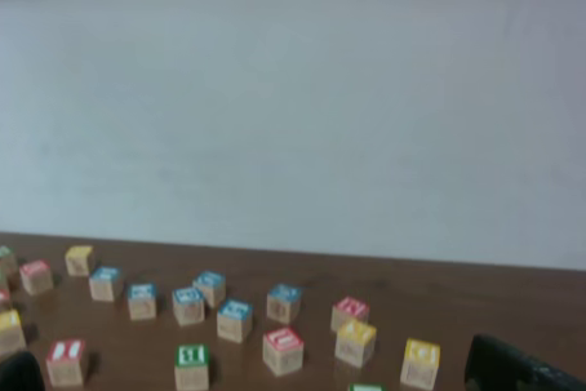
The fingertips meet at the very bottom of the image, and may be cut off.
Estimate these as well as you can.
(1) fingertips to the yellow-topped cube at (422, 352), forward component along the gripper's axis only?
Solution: Approximately 9.5 inches.
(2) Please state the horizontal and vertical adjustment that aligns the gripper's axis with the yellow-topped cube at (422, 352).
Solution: It's 6.7 inches right and 7.8 inches down in the gripper's frame.
